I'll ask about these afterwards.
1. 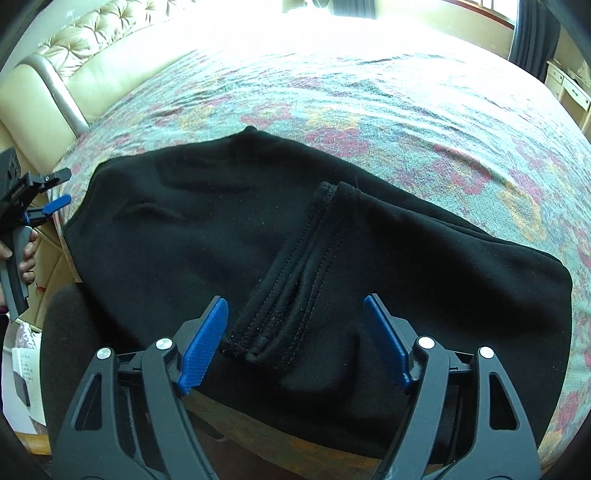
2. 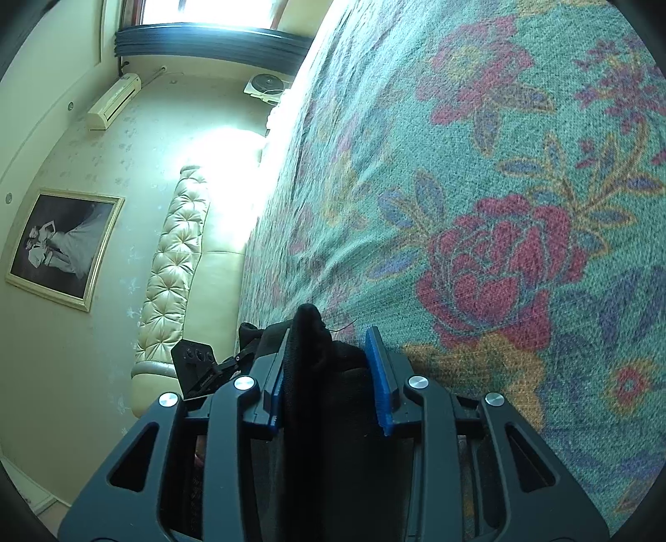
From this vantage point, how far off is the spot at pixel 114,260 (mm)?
1231 mm.

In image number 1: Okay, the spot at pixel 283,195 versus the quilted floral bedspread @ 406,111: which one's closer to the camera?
The spot at pixel 283,195.

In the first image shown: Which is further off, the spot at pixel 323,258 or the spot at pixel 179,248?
The spot at pixel 179,248.

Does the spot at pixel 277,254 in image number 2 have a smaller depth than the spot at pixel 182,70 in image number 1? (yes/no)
Yes.

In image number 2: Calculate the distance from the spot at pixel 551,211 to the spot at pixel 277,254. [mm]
446 mm.

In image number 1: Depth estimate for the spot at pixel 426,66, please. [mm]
356 mm.

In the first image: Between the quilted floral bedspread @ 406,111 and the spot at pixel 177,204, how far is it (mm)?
314 mm.

